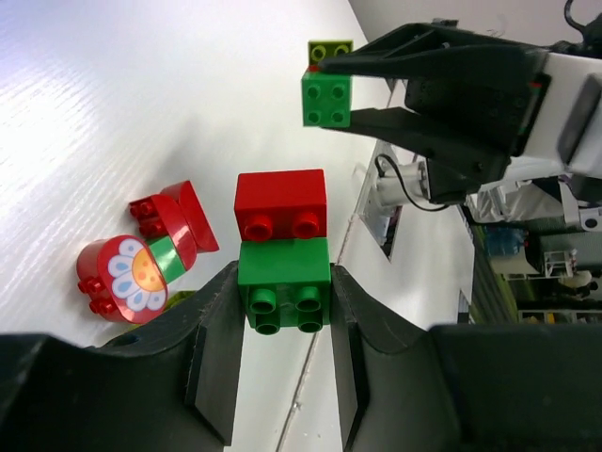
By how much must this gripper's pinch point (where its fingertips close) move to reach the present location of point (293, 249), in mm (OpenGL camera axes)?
(3, 11, 19)

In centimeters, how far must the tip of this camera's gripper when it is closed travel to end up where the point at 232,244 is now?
22.5

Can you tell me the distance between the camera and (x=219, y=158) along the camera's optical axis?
0.365 metres

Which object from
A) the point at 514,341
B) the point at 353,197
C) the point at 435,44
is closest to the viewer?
the point at 514,341

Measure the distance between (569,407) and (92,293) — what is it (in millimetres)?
273

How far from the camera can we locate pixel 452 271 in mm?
933

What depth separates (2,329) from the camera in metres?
0.214

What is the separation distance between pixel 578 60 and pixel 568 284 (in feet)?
19.924

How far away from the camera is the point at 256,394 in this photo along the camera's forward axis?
364 millimetres

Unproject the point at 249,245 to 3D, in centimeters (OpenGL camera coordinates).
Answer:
(-1.9, -0.7, -13.1)

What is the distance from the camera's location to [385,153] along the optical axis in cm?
66.6

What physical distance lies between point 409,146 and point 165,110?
0.696 ft

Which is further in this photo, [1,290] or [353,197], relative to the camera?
[353,197]

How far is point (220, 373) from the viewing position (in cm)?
10.1

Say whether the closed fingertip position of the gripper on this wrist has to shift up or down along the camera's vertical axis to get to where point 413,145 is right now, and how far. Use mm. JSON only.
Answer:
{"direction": "up", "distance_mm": 73}

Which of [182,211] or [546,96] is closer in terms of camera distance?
[546,96]

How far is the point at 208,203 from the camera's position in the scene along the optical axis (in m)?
0.347

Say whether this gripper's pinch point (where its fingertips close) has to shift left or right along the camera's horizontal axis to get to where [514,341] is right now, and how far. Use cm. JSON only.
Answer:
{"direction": "right", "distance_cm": 2.6}

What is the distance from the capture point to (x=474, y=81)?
0.211 metres

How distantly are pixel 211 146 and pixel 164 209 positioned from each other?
10.7cm

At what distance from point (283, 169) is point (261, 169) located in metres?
0.039

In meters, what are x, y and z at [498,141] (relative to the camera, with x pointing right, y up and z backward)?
(0.119, 0.052, -0.225)

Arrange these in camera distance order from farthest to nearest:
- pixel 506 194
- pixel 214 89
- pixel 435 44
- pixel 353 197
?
pixel 506 194, pixel 353 197, pixel 214 89, pixel 435 44

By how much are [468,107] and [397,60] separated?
58 mm

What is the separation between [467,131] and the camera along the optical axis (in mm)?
242

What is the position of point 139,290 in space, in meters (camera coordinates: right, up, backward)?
(-0.113, -0.044, -0.252)
